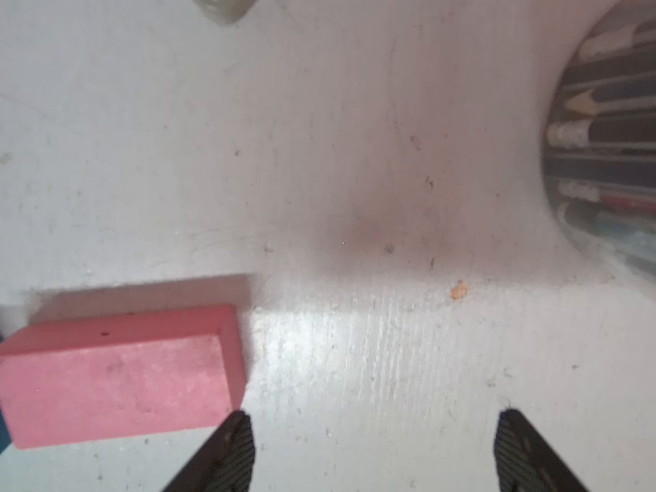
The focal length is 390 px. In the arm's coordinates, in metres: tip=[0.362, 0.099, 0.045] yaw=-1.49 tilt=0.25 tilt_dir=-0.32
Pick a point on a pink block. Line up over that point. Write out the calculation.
Pink block: at (116, 373)
Where the gripper would land: (373, 348)
Gap right in the picture ≈ -0.071 m
Gap up in the picture ≈ 0.006 m (measured in the arm's xy plane; from this camera angle, the point appears below the landing spot)
Picture right, in the arm's axes = (cos(yaw), sin(yaw)) = (cos(-1.49), sin(-1.49)) = (0.081, -0.997)
Picture up, in the arm's axes = (-sin(yaw), cos(yaw)) = (0.997, 0.081)
Move = gap right × picture right + gap up × picture up = -0.071 × (0.081, -0.997) + 0.006 × (0.997, 0.081) = (0.000, 0.071) m
Target = tip + move = (0.362, 0.099) + (0.000, 0.071) = (0.362, 0.170) m
Length of the move = √(0.000² + 0.071²) = 0.071 m
Lined up before moving (within 0.02 m)? 0.071 ≥ 0.02, so no
